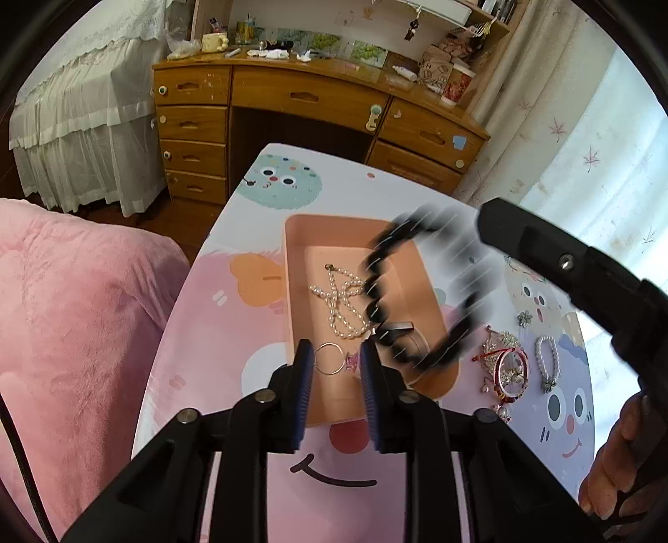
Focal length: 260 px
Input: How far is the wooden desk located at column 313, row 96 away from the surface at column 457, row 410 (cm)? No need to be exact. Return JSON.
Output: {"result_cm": 82}
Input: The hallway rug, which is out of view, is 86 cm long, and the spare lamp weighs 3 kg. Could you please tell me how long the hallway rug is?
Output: The hallway rug is 86 cm long.
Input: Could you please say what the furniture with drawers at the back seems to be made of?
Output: It seems to be made of wood.
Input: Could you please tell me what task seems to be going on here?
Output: Sorting or tidying jewellery
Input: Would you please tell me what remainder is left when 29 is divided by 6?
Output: A remainder of 5
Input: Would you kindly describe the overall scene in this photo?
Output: A black gripper reaches over a table with a colourful cartoon-face covering, where several pieces of jewellery lie in and around a shallow tray. Another black gripper arm and part of a hand come in from the right. Behind them are a piece of wooden furniture with drawers, pale curtains and something covered in a fluffy pink fabric.
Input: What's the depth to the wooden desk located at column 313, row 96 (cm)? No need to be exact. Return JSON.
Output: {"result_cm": 62}
